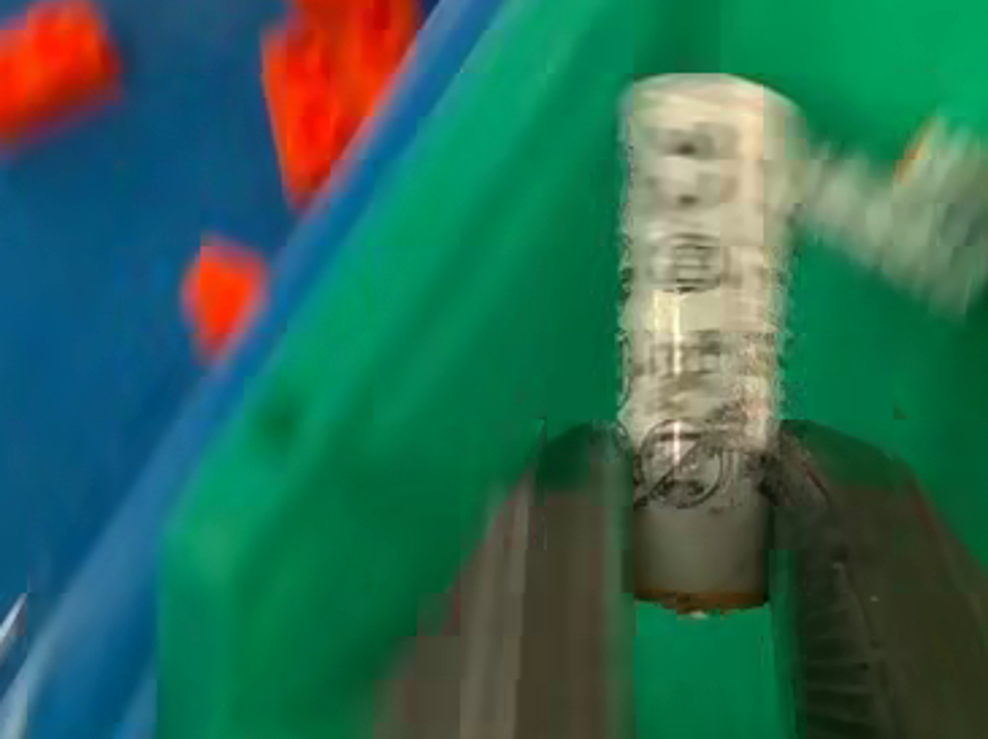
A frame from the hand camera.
Query: How long is the battery seen at 713,139 from one end to the other? No need to be exact.
Result: about 5 centimeters
Query: In this picture, how far from the camera is the battery seen at 713,139? No need to be exact.
Result: about 10 centimeters
Query: Please check if the battery seen at 713,139's width goes beyond 3 centimeters.
Result: no
